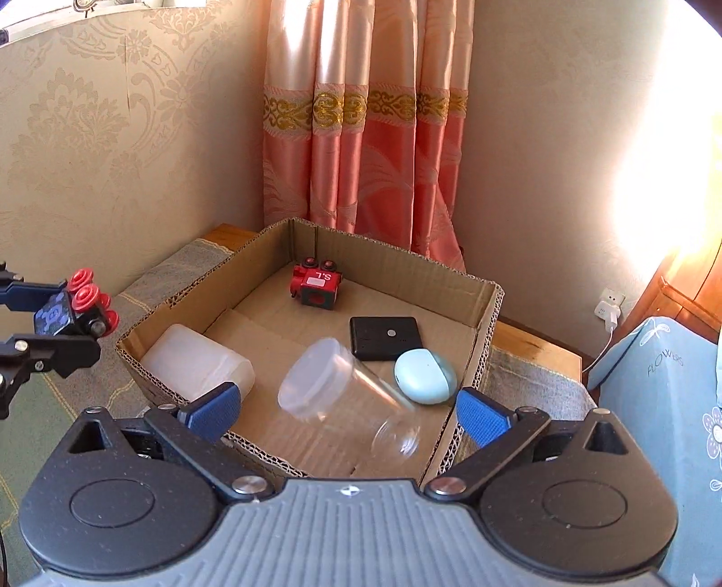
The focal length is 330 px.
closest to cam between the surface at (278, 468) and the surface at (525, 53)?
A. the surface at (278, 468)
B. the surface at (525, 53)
A
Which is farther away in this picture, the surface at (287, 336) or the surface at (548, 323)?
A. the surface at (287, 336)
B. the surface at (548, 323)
B
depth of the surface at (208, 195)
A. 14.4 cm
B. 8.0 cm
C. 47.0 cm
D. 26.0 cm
C
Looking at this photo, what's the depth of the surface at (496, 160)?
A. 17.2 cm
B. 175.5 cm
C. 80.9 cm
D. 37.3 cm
C
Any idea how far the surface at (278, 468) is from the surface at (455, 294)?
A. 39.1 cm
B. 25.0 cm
B
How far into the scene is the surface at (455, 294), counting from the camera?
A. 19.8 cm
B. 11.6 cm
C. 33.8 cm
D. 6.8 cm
C
